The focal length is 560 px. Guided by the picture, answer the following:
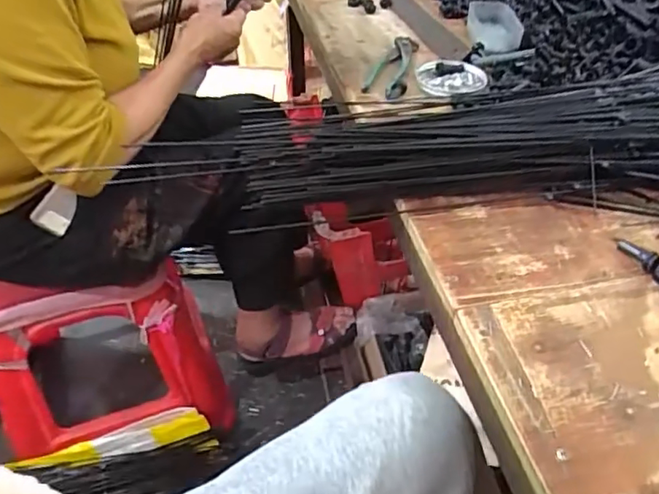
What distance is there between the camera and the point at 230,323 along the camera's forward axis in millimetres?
1374

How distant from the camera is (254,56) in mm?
2067

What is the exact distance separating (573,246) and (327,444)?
0.923 ft

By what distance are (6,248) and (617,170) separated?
75.7 centimetres

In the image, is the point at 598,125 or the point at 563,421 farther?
the point at 598,125

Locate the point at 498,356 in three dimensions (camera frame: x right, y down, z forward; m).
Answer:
(0.128, 0.083, 0.420)

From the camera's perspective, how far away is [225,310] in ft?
5.020

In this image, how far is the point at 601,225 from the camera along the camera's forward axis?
0.528 metres

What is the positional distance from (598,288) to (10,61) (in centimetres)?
59.3

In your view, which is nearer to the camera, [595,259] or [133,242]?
[595,259]

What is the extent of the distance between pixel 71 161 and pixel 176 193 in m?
0.185

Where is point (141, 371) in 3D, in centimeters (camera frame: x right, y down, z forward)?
(-41.5, 27.8, 127.5)

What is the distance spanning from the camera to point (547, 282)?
18.69 inches

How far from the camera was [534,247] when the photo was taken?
1.662 ft

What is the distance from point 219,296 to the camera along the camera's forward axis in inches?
59.53

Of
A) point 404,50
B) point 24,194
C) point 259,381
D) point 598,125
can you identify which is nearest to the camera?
point 598,125

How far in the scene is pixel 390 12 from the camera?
913 mm

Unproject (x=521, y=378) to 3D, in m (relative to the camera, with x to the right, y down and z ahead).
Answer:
(0.139, 0.095, 0.404)

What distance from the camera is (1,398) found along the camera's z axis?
91.6 cm

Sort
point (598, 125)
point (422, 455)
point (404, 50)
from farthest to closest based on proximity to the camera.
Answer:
1. point (404, 50)
2. point (598, 125)
3. point (422, 455)

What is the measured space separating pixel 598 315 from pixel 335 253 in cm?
62.5

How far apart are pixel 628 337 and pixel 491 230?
0.493 feet

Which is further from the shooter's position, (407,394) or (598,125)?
(598,125)
